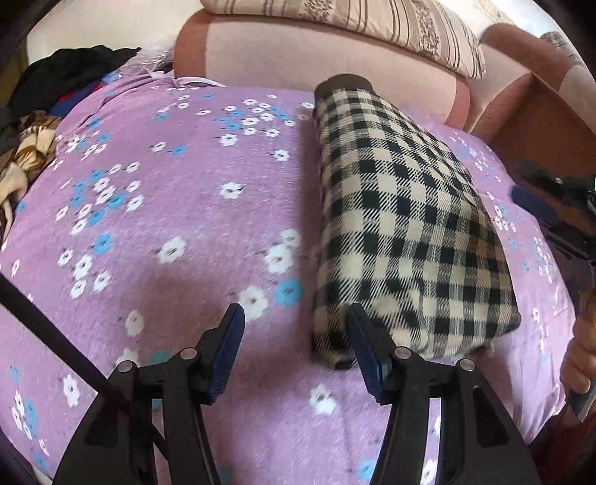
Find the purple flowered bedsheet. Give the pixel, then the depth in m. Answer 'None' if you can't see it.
column 167, row 208, 0.198 m
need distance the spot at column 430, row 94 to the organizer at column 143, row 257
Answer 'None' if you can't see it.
None
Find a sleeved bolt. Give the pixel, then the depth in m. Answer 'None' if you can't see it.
None
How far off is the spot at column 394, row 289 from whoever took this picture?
The camera is 0.131 m from the spot at column 394, row 289.
